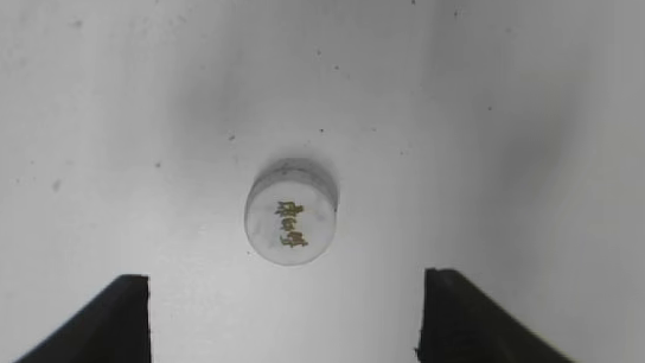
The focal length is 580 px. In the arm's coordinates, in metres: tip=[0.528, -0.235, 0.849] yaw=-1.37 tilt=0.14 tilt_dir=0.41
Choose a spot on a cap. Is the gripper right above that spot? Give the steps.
Cap: at (291, 214)
Where the gripper would land: (291, 220)
Offset right in the image: about 0.000 m
Offset up in the image: about 0.001 m
Image right, in the arm's axes = (cos(yaw), sin(yaw)) = (cos(-1.37), sin(-1.37)) = (0.199, -0.980)
Image up, in the arm's axes = (-sin(yaw), cos(yaw)) = (0.980, 0.199)
Move = offset right * image right + offset up * image up = 0.000 * (0.199, -0.980) + 0.001 * (0.980, 0.199) = (0.001, 0.000) m
Target = tip + move = (0.528, -0.235) + (0.001, 0.000) = (0.529, -0.235) m
Length of the move = sqrt(0.001^2 + 0.000^2) = 0.001 m
Lined up (within 0.02 m)? 0.001 < 0.02, so yes
